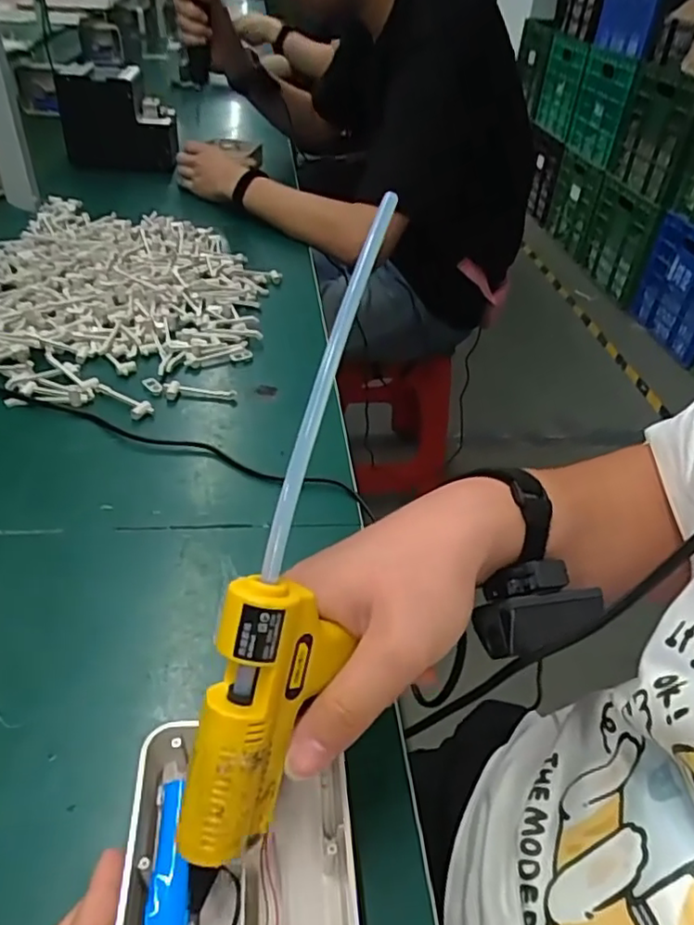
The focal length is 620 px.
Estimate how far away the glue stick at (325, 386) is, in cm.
27.0
